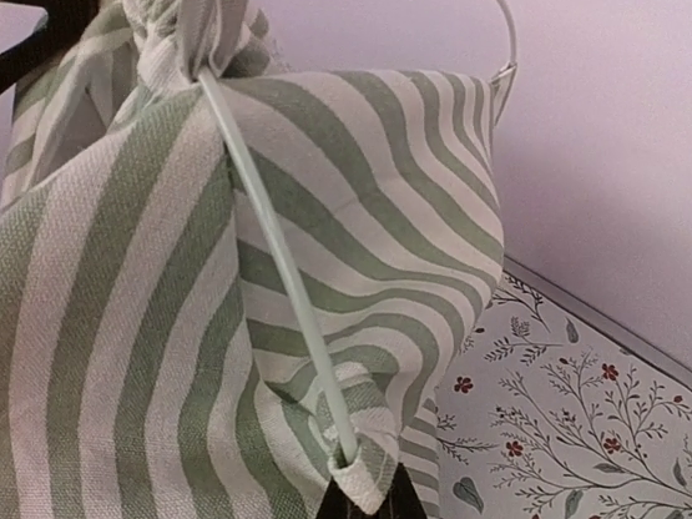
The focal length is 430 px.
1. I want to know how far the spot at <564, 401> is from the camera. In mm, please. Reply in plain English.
The spot at <564, 401> has a depth from the camera of 327 mm.
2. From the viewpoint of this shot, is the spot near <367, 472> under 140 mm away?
Yes
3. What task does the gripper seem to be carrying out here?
It seems to be handling a piece of fabric, perhaps to hang or fold it.
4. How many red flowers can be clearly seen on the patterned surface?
There are four red flowers clearly visible.
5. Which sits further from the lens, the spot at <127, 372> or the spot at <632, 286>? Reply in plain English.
In this photo, of the spot at <632, 286> and the spot at <127, 372>, the more distant one is the spot at <632, 286>.
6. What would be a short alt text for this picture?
Striped green and white cloth up close
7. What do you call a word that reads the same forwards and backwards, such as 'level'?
It is called a palindrome.
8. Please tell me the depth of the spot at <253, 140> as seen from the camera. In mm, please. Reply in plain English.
Looking through the camera, the spot at <253, 140> is about 71 mm away.
